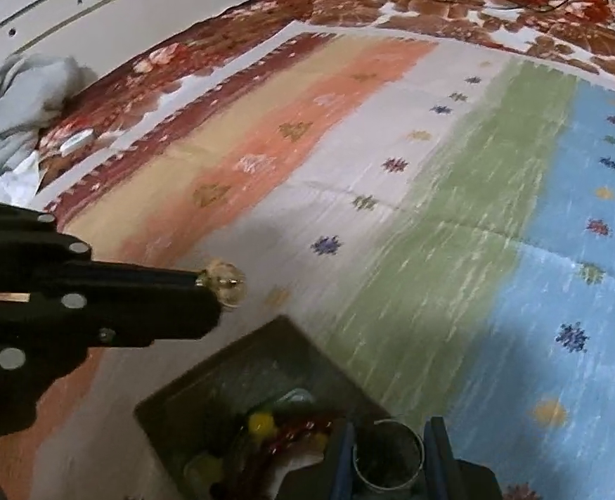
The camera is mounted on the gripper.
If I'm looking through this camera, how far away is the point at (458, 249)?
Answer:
30.7 centimetres
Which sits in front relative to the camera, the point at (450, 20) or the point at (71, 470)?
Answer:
The point at (71, 470)
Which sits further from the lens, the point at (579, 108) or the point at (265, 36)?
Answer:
The point at (265, 36)
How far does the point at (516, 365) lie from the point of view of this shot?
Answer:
23.4 centimetres
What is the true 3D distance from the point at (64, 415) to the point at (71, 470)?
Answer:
4.1 centimetres
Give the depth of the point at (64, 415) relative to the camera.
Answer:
25.3 centimetres
